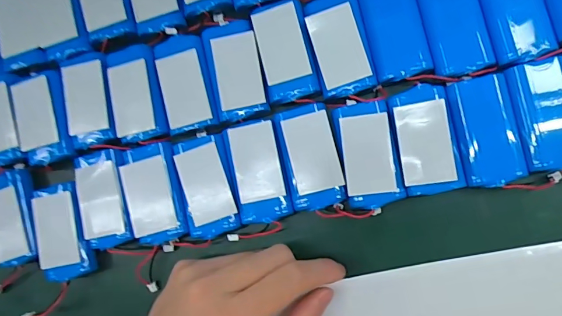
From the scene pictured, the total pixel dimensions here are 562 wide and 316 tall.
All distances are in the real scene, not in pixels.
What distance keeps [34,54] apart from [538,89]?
13.74 inches

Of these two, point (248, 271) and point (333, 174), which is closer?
point (248, 271)

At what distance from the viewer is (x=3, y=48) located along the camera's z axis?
299 millimetres

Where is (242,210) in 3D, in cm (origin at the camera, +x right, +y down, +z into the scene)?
(-2.6, 3.5, 27.1)

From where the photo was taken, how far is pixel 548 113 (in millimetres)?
252

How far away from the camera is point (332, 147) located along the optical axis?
0.868 ft

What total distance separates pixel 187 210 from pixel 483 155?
19.6 cm

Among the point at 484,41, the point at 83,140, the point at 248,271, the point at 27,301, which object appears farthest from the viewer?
the point at 27,301

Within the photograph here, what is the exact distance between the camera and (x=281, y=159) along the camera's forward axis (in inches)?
10.53

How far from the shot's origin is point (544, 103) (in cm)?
25.3

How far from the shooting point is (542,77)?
0.25 metres

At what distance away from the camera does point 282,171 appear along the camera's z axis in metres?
0.27

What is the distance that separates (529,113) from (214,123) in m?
0.20

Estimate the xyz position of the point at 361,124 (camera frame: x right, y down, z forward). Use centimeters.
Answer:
(5.2, -2.2, 26.3)

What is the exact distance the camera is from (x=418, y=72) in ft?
0.86

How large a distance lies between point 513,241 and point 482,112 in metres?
0.09

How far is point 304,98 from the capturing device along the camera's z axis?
0.27 m

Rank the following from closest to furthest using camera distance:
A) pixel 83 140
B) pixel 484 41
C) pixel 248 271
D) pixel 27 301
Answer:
pixel 248 271 < pixel 484 41 < pixel 83 140 < pixel 27 301

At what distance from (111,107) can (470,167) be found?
243 mm

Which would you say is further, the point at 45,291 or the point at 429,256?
the point at 45,291

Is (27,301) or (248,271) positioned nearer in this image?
(248,271)

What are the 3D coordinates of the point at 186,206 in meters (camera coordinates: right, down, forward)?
(-0.065, 0.033, 0.278)

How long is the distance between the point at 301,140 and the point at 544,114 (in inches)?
5.99
